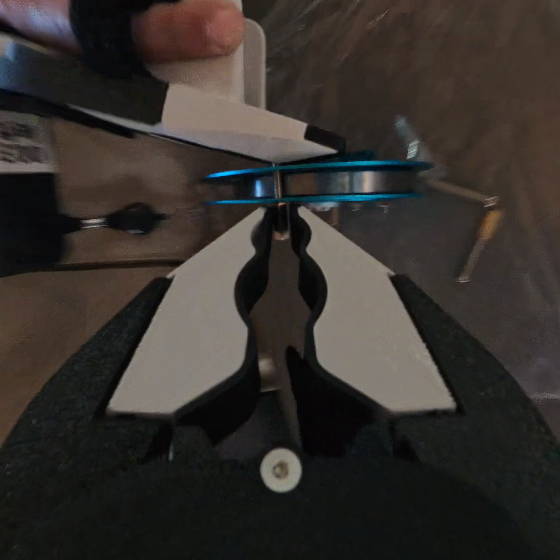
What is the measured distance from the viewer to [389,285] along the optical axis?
0.301 ft

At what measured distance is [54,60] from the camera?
0.12 meters

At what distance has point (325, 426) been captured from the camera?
0.865 feet

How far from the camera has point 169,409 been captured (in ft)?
0.22

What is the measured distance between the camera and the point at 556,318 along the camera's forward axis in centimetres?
17.9

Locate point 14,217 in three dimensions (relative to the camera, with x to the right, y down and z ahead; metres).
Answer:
(-0.129, -0.032, 0.172)

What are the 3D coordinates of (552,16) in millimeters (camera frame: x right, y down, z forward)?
(132, -127, 156)

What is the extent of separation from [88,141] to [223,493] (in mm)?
345

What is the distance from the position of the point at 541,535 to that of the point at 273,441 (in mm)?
310

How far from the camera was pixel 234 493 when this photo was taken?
0.173 ft

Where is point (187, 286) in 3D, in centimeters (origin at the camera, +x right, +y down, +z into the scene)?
(-2.4, 0.1, 9.2)

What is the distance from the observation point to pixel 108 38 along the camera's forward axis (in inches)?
4.50

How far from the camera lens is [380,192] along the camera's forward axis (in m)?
0.14

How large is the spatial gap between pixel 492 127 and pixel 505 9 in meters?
0.06

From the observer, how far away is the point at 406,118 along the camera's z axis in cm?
20.6
